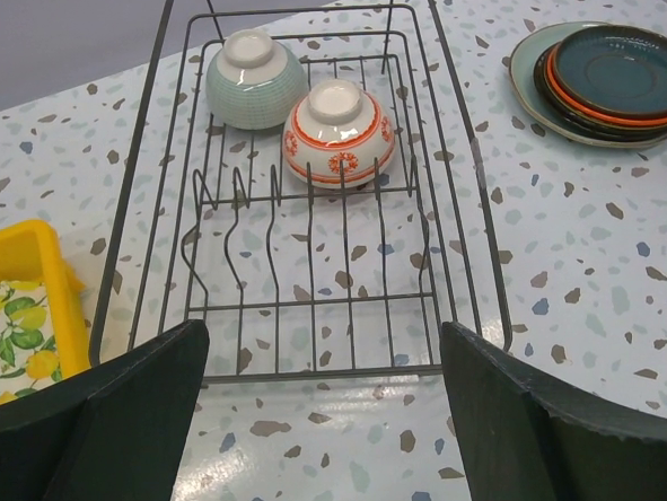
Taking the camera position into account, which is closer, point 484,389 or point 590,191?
point 484,389

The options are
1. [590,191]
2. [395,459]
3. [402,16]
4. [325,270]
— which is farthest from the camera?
[402,16]

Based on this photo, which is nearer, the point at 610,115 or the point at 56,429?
the point at 56,429

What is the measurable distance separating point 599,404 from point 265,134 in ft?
1.487

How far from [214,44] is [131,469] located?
1.885 feet

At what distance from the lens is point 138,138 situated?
34.2cm

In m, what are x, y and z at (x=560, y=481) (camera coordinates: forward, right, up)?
(0.066, 0.035, -0.036)

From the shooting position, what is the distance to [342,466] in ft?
1.061

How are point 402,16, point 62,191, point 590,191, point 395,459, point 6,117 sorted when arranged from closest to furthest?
point 395,459 < point 590,191 < point 62,191 < point 6,117 < point 402,16

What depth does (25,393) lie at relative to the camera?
342 millimetres

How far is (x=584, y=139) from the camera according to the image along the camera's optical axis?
435 mm

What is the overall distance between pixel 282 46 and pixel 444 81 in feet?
0.632

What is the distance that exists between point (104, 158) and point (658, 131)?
57.2 cm

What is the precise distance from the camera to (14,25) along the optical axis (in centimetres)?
49.4

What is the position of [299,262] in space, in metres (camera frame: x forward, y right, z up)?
(0.410, -0.031, -0.011)

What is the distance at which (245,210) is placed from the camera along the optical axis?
1.446ft

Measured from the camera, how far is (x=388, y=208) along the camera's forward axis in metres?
0.434

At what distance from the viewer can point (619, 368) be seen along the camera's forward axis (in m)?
0.347

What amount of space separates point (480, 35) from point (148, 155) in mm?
428

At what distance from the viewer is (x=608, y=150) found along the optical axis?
45.6cm

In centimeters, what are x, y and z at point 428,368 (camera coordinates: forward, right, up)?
(25.0, 5.5, -6.8)

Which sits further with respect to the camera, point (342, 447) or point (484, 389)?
point (342, 447)

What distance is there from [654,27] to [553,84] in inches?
9.32
